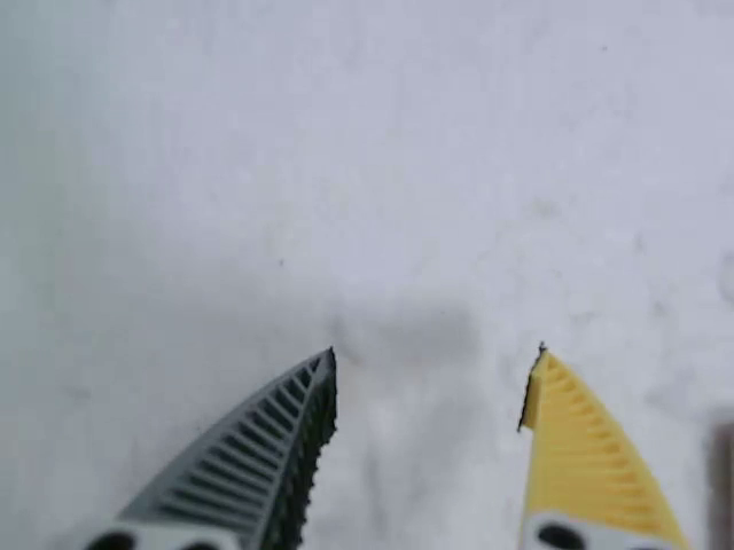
distance camera to pixel x=293, y=384 - 11.3 cm
pixel x=373, y=407 depth (from camera) - 14.0 cm
distance from pixel x=553, y=317 to pixel x=590, y=187 - 3.7 cm
sensor-to-pixel x=553, y=317 distance - 14.1 cm
range pixel x=423, y=94 to pixel x=373, y=407 - 8.7 cm
camera-to-pixel x=450, y=155 distance - 14.3 cm
pixel x=590, y=187 depth - 14.2 cm
depth of pixel x=423, y=94 - 14.4 cm
